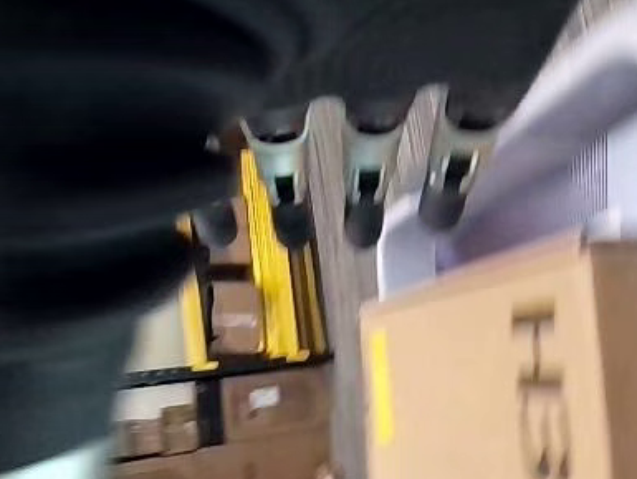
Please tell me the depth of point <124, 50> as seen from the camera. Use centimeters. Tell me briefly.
About 6.7 cm from the camera.

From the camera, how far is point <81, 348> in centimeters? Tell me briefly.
The camera is 8.7 cm from point <81, 348>.

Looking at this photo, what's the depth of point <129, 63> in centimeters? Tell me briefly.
6.8 cm or so.

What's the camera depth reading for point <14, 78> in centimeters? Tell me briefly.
I'd say 6.4 cm.

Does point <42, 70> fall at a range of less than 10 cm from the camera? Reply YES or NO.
YES.

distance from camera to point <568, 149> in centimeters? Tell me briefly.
Roughly 43.6 cm.

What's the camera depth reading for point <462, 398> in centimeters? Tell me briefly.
I'd say 39.5 cm.

